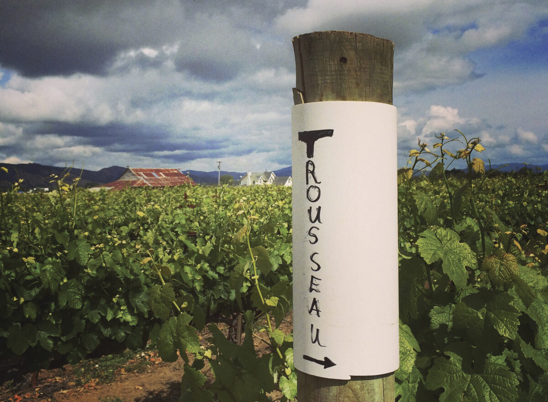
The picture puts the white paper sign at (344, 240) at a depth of 25.5 inches.
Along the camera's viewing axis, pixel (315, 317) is 26.3 inches out.
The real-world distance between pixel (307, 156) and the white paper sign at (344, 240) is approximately 4.1 inches.
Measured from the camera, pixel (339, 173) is 25.6 inches away.
